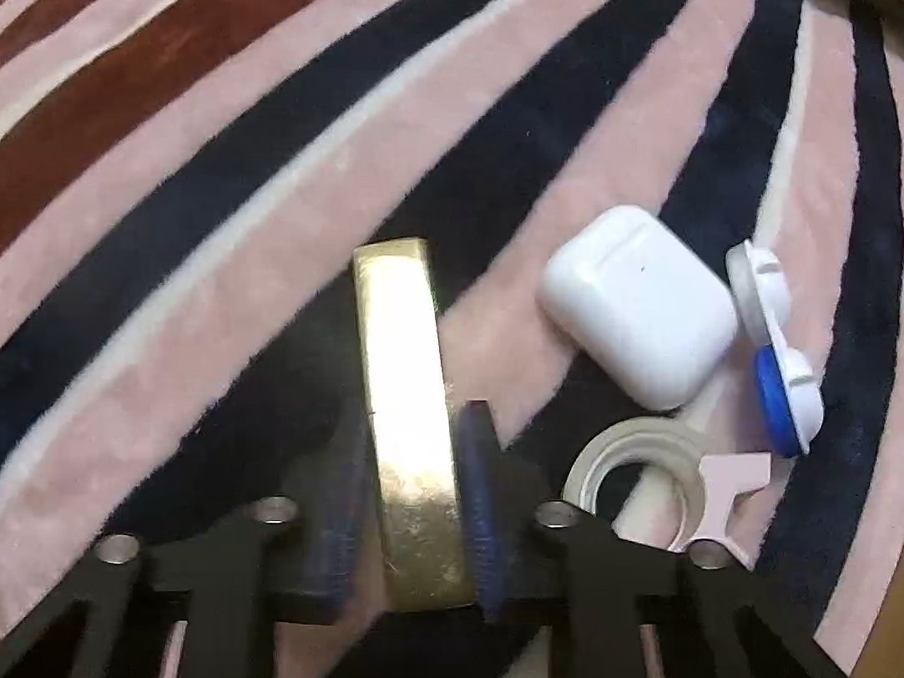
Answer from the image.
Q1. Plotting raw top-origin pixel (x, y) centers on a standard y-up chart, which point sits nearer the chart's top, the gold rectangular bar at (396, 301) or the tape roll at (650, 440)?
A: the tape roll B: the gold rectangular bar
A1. A

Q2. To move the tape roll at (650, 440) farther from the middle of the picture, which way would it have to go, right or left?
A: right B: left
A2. A

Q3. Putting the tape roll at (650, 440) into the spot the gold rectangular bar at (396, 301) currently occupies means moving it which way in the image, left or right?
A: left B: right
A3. A

